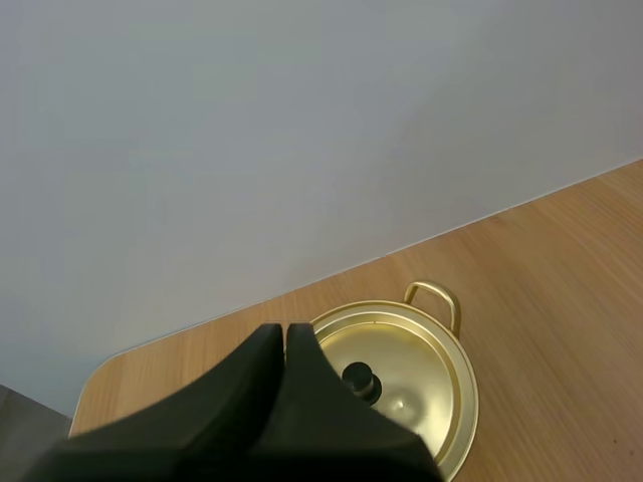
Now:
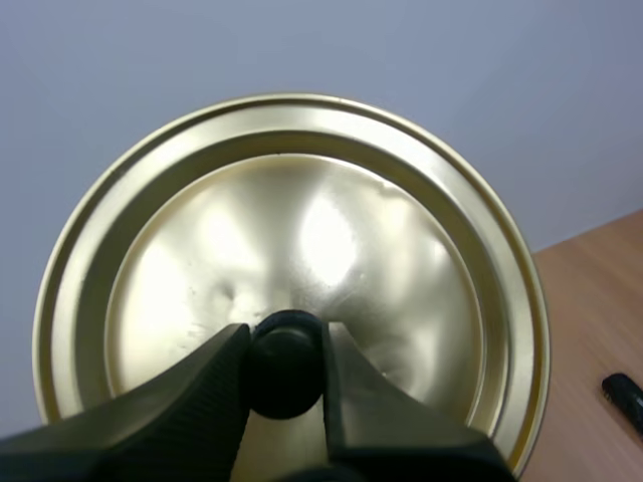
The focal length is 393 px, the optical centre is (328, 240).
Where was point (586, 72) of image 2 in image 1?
out of view
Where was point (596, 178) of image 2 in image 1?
out of view
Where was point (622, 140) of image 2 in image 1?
out of view
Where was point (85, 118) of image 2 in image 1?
out of view
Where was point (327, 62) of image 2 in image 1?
out of view
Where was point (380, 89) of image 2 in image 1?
out of view
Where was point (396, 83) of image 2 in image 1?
out of view
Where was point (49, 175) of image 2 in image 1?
[92, 49]
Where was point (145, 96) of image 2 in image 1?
out of view
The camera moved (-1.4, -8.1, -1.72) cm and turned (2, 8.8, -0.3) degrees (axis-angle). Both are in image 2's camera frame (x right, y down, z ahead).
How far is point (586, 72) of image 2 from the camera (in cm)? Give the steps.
In image 1: out of view, so can't triangulate
Estimated depth ≈ 35.7 cm
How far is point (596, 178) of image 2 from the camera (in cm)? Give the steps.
In image 1: out of view, so can't triangulate
Estimated depth ≈ 46.9 cm
